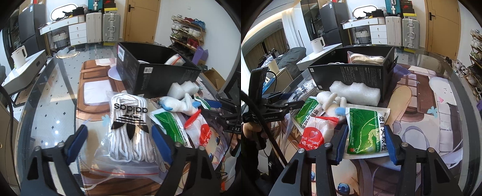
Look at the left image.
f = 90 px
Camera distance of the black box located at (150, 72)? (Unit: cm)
Close to 12.2 centimetres.
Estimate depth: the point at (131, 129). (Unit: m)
0.103 metres, roughly.
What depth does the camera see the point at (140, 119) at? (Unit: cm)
The depth is 11.3 centimetres.
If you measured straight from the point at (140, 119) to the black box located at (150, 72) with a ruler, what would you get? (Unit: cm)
I get 6.6 centimetres.
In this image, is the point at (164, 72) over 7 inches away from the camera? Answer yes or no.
No.
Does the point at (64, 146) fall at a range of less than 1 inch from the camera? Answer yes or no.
No.
